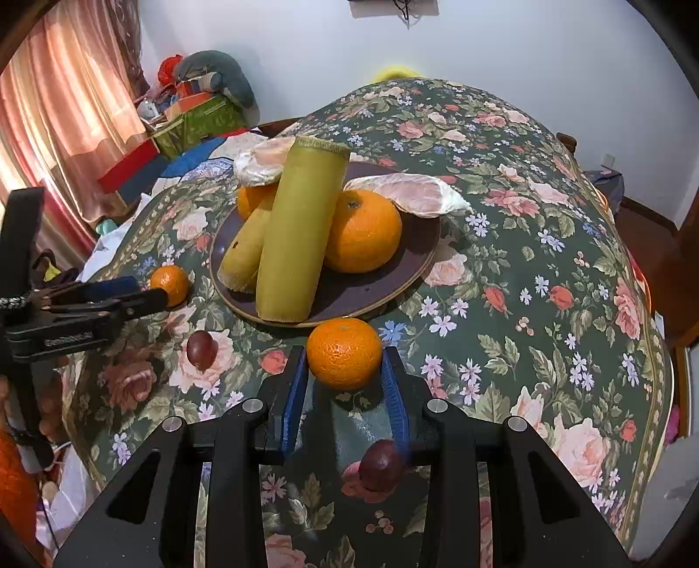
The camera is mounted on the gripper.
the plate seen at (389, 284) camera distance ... 17 cm
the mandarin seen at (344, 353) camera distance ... 11 cm
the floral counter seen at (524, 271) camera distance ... 17 cm
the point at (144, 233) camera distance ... 34 cm
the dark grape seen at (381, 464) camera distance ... 11 cm
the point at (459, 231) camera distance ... 20 cm
